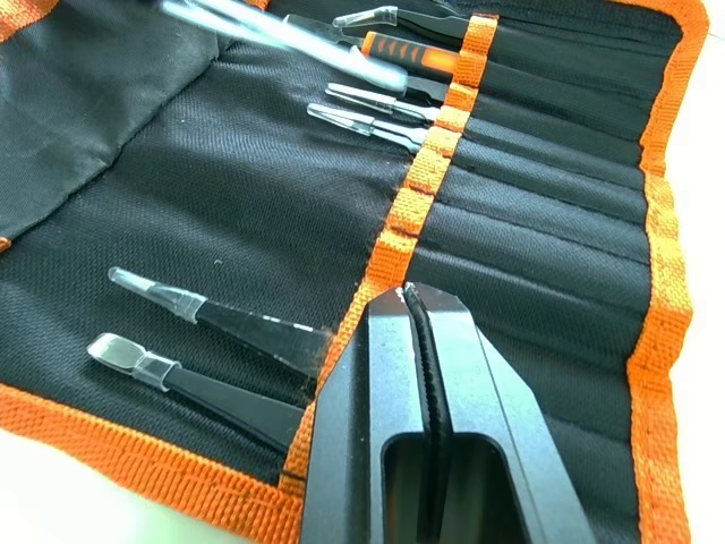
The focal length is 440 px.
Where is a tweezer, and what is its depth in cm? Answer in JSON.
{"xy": [366, 125], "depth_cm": 13.8}
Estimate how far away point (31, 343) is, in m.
0.094
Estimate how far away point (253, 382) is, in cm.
9.5
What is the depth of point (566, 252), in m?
0.112
